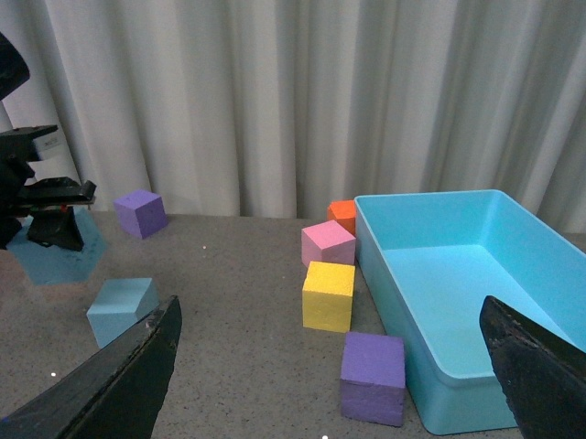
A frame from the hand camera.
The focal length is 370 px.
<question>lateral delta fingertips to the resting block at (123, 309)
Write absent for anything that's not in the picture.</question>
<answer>left 0.198 metres</answer>
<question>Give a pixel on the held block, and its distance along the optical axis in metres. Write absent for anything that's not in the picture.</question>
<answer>(57, 256), 0.363 metres</answer>
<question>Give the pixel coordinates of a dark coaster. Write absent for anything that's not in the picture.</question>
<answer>absent</answer>
